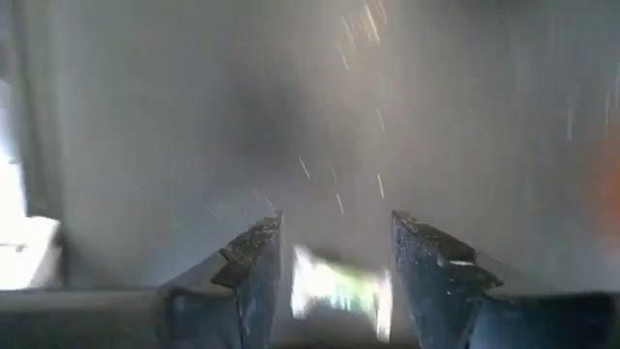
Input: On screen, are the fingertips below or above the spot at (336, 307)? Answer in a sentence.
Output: In the photo, the fingertips are above the spot at (336, 307).
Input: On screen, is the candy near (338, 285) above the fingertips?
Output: No.
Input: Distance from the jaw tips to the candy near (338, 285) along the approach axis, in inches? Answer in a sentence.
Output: Ignoring sideways offset, the candy near (338, 285) is ahead of the fingertips along the gripper's axis by 3.5 in.
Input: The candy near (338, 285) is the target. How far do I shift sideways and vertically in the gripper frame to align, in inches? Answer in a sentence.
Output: The in-plane displacement from the gripper axis to the candy near (338, 285) amounts to 0.4 in to the right and 4.0 in down.
